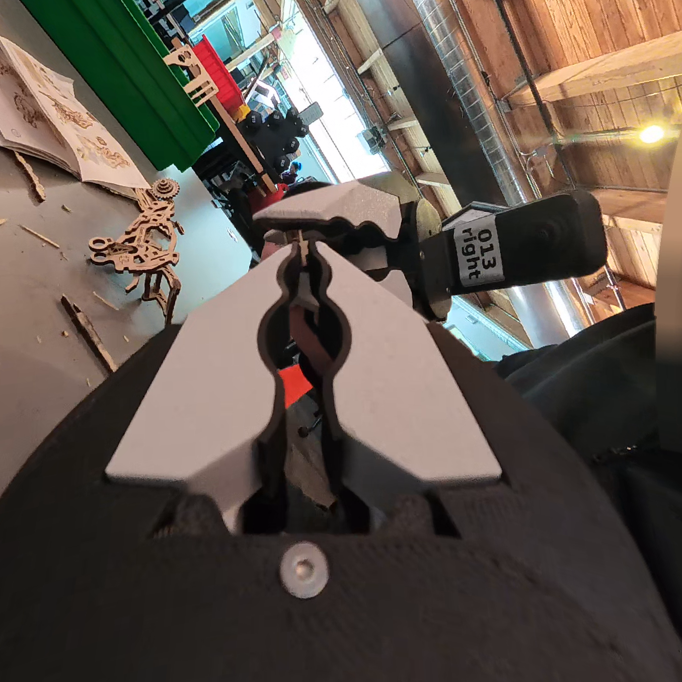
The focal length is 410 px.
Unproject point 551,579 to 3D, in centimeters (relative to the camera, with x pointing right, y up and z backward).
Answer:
(2.6, -2.9, -5.9)

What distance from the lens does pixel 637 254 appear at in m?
4.147

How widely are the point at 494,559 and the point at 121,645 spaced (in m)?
0.044

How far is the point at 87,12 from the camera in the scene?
0.425m

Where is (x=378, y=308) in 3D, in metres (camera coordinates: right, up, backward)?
(0.009, 0.009, -0.101)

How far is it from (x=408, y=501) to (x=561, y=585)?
0.020 meters

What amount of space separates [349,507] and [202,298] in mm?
260

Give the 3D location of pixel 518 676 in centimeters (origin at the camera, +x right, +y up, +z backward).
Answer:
(1.7, -3.3, -4.8)

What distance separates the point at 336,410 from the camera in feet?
0.250

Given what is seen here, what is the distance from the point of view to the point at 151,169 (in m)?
0.525

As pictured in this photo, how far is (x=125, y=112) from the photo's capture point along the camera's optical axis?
49.6cm

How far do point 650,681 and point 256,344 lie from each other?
0.238ft

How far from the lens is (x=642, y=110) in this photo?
3121 mm

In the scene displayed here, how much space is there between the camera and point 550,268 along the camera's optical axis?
0.221 meters

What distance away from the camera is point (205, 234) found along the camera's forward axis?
600mm

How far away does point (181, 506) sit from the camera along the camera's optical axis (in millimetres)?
61

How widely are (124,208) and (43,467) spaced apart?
389mm
